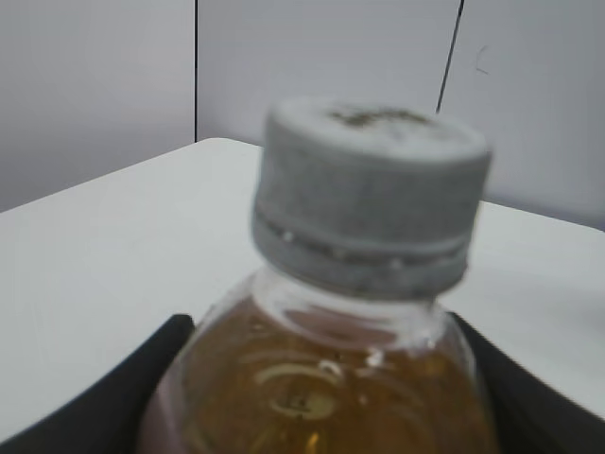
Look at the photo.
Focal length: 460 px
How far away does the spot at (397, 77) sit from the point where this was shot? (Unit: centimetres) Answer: 60.2 centimetres
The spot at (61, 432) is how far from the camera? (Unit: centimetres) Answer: 7.2 centimetres
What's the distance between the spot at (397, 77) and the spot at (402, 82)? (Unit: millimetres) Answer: 10 millimetres
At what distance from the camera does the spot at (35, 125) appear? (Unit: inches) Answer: 21.7 inches
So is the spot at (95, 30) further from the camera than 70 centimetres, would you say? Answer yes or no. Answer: No
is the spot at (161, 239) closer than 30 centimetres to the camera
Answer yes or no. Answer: No
